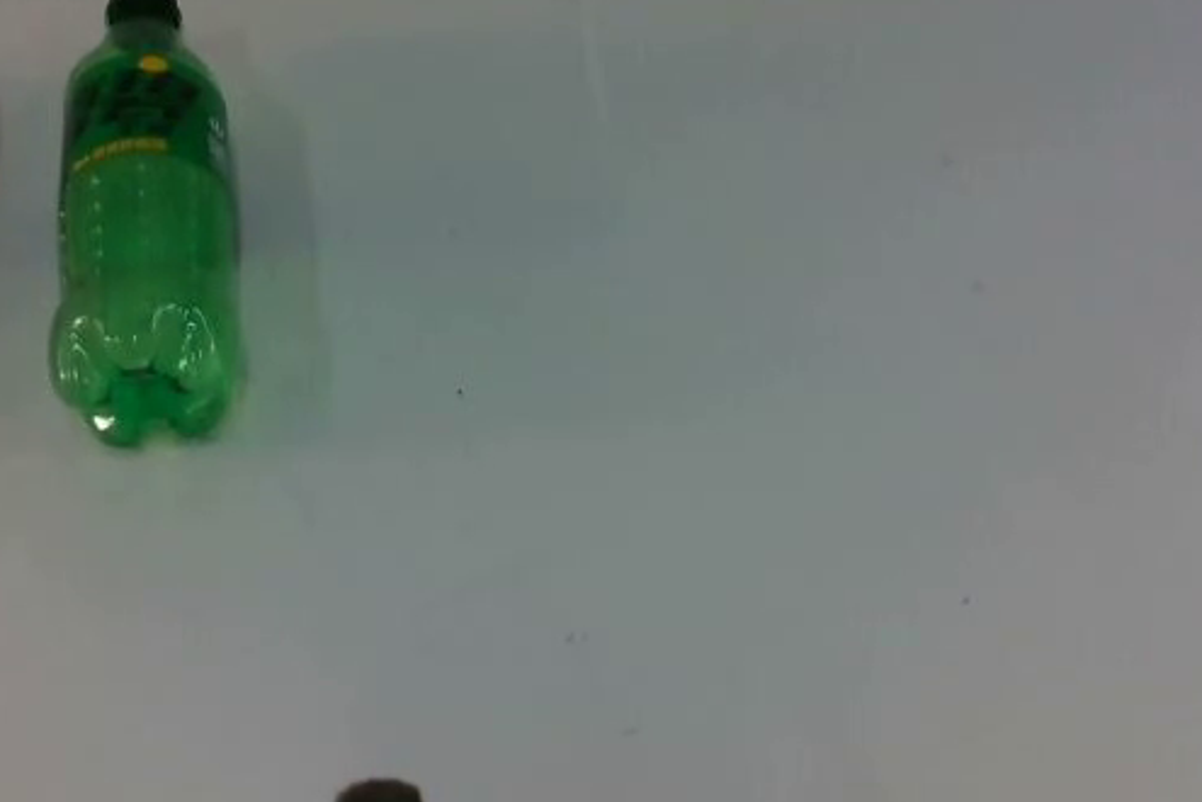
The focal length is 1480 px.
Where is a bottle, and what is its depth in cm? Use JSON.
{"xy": [144, 334], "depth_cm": 48.9}
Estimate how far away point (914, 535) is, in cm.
47.9
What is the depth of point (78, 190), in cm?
53.0
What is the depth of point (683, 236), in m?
0.577
